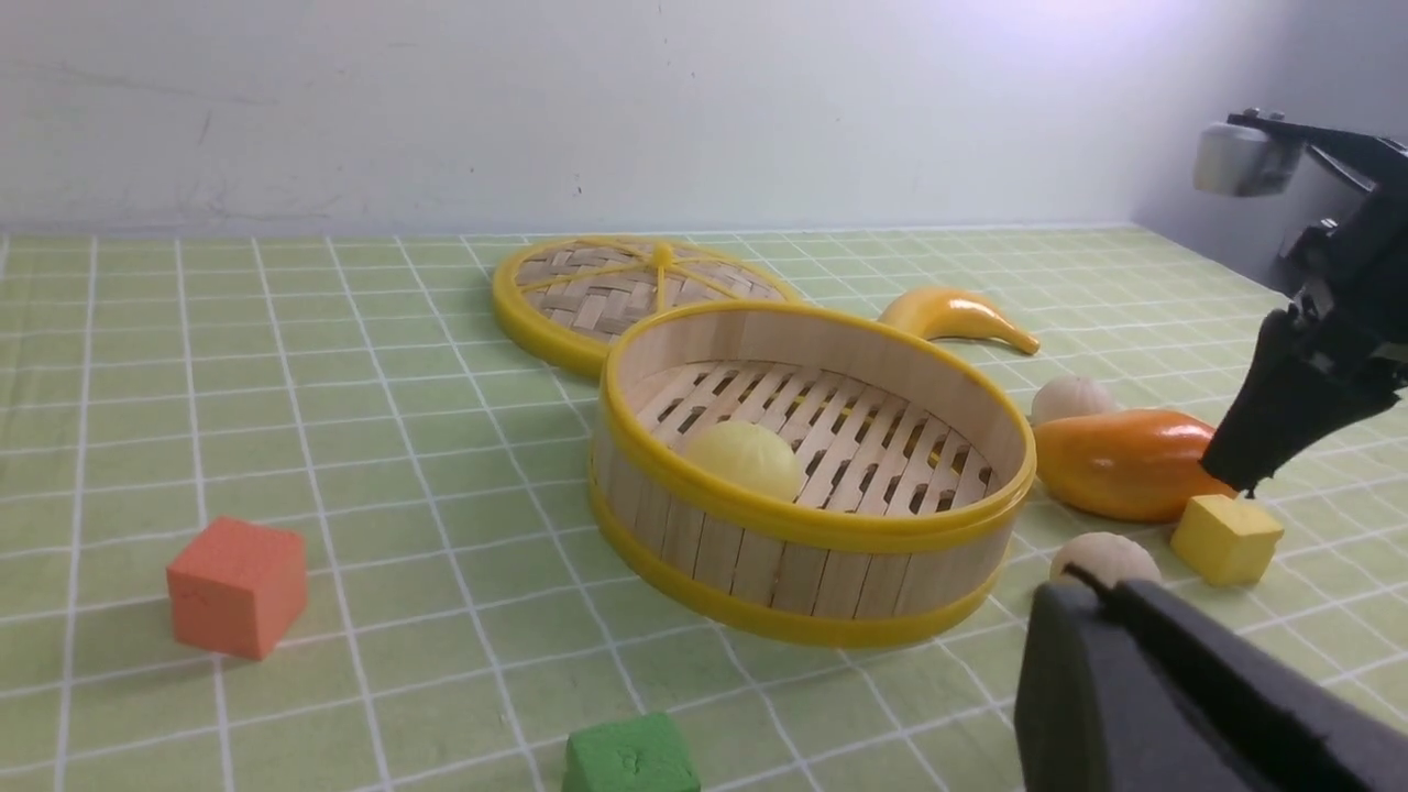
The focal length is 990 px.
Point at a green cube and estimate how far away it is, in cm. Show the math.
Position in the image: (628, 755)
Edges: (567, 752), (688, 752)
Size in pixels = 688 - 567 = 121 px
True size: about 3.9 cm
Distance = focal length * true size / size in pixels = 990 * 3.9 / 121 = 31.9 cm
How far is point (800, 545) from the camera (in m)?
0.41
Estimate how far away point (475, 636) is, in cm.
40.1
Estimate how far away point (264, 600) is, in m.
0.36
